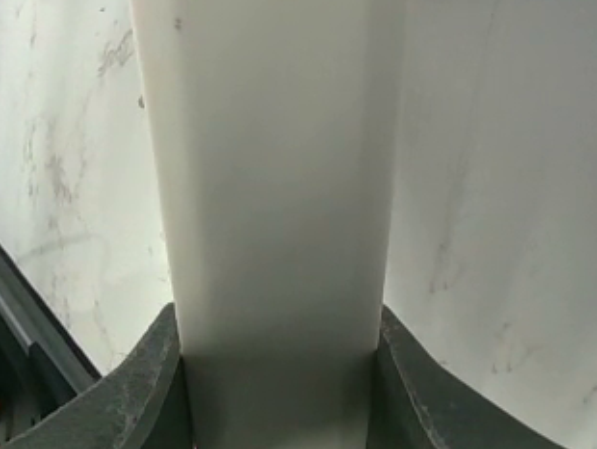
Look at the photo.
Depth reading at the point at 85,434? approx. 84 millimetres
Please tell me the depth of the point at 493,351 as seen from the camera. approx. 174 millimetres
Can you tell if the point at 91,415 is more than 200 millimetres away from the camera? Write 1 for yes and 0 for no. 0
From the camera's viewpoint, is the point at 586,278 closer in than the point at 345,384? Write 1 for yes and 0 for no. 0
